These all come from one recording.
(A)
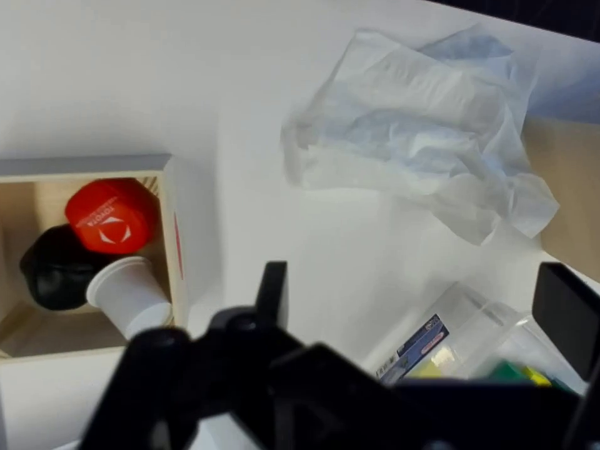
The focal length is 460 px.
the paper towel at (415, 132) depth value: 370 mm
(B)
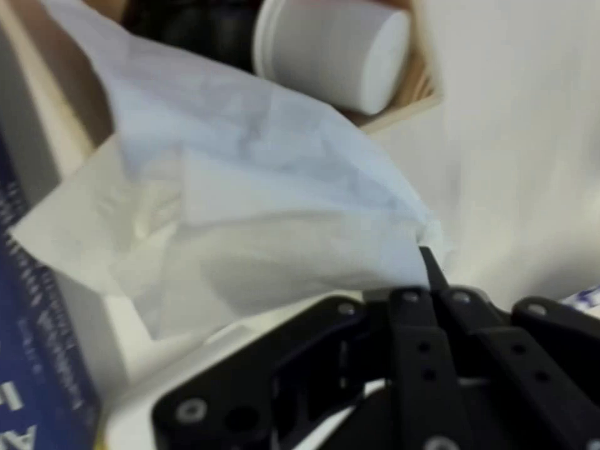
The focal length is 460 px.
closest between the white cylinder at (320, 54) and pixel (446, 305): Pixel (446, 305)
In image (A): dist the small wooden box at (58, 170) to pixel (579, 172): 379 mm
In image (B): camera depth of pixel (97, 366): 262 mm
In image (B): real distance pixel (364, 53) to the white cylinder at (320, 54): 16 mm
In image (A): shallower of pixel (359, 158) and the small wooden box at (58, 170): The small wooden box at (58, 170)
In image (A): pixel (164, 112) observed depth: 354 mm
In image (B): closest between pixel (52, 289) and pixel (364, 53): Pixel (364, 53)
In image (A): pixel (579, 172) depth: 345 mm
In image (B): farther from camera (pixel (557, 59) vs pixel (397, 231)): Pixel (557, 59)
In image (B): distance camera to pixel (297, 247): 134 mm
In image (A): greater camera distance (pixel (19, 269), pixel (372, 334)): Pixel (372, 334)
